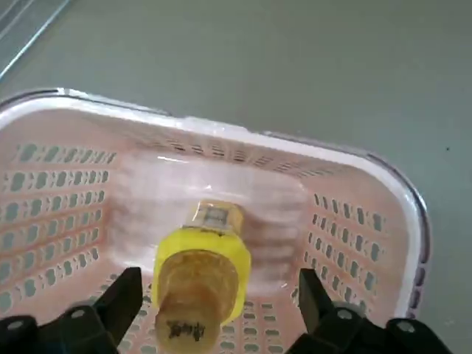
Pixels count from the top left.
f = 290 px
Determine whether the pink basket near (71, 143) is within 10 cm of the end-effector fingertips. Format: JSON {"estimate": false}
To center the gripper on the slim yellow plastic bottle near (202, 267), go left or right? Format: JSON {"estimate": "left"}
